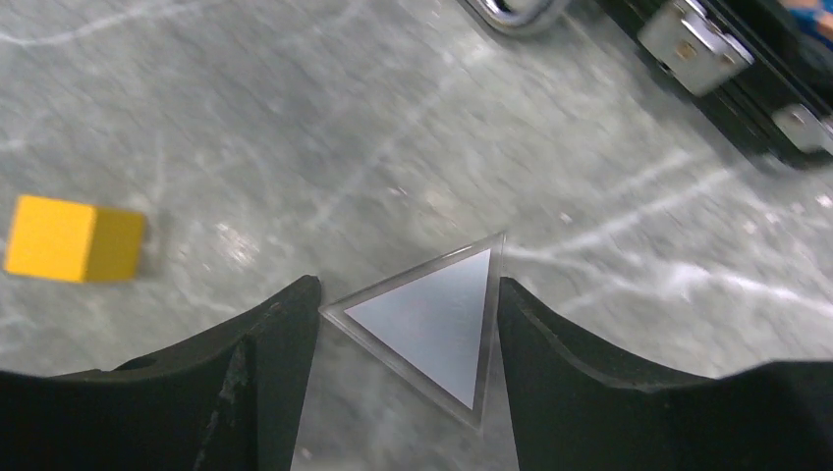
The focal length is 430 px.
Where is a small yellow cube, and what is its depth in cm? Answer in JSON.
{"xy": [74, 239], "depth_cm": 13.2}
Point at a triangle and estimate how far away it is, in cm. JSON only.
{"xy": [420, 318], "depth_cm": 15.3}
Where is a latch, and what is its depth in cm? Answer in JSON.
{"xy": [698, 53], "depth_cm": 12.8}
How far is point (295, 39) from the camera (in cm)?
16.2
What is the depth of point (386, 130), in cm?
15.9
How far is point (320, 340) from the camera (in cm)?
15.4
